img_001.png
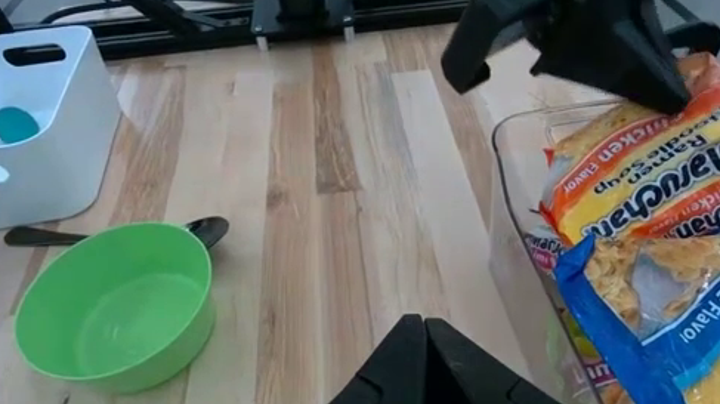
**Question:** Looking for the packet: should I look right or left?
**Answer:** right

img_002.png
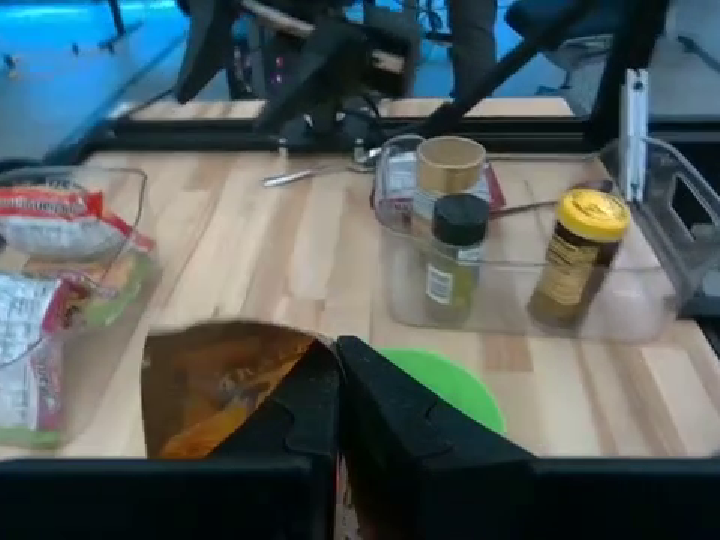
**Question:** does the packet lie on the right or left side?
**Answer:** left

